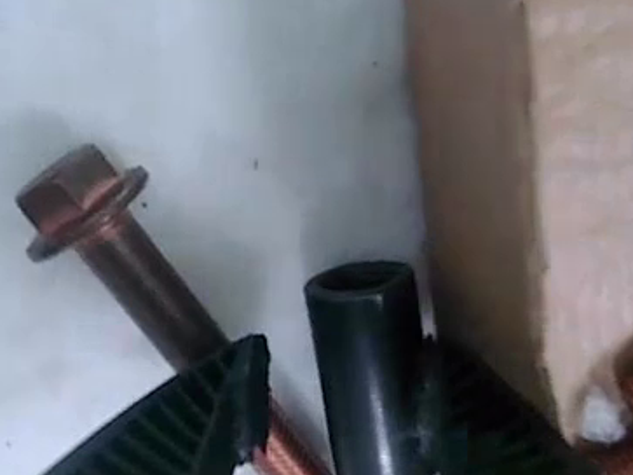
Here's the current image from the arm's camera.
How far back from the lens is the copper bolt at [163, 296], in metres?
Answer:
Its depth is about 0.135 metres.
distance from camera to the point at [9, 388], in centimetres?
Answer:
Maybe 14.4 centimetres.
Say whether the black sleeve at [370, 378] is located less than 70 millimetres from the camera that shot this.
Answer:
nope
